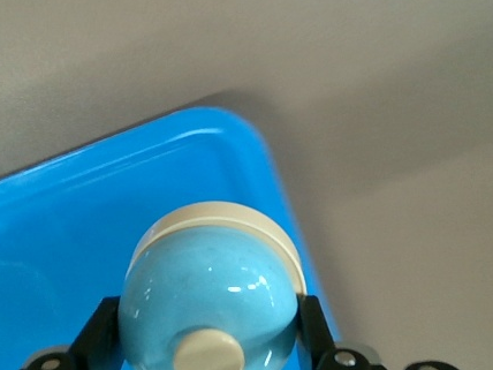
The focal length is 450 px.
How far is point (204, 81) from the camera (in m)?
0.261
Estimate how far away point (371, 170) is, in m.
0.275
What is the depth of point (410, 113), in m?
0.266
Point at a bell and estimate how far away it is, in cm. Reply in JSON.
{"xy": [207, 306], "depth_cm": 12.5}
